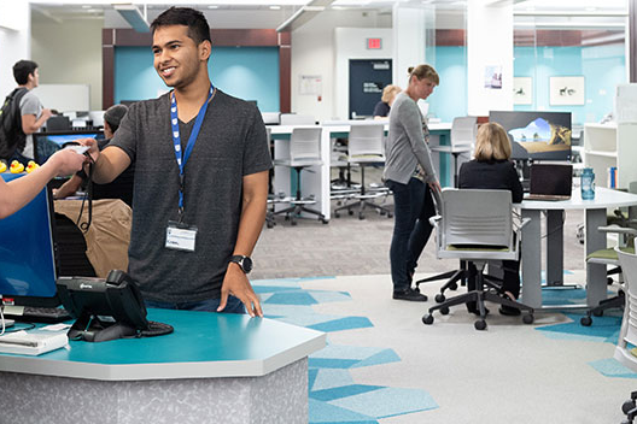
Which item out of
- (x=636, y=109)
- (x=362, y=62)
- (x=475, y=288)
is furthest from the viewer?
(x=362, y=62)

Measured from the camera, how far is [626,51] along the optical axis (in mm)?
11441

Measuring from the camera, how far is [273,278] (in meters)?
9.48

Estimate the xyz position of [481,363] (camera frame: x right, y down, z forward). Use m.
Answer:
(0.96, 0.88, 6.30)

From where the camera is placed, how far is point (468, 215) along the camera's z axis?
7.29m

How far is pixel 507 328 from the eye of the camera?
729cm

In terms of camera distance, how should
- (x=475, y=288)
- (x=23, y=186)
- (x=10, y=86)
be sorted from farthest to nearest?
(x=10, y=86), (x=475, y=288), (x=23, y=186)

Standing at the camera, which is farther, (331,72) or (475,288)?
(331,72)

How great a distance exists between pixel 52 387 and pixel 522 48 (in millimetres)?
13866

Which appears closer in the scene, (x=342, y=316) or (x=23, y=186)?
(x=23, y=186)

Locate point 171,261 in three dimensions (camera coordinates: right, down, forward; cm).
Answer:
(-46, 16, 341)

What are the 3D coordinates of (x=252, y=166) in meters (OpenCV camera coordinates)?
(-0.21, -0.15, 3.47)

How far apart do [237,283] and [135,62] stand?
22.3 metres

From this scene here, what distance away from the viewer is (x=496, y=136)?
748cm

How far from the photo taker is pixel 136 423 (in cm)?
266

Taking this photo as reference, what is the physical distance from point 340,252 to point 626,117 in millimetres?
3153

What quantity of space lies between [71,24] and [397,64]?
30.7 feet

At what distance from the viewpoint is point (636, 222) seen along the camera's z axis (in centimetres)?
811

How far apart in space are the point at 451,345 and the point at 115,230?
2847mm

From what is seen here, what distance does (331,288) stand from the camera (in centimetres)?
894

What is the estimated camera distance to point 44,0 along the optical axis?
11885 millimetres

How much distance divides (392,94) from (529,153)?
258 centimetres

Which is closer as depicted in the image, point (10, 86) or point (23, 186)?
point (23, 186)
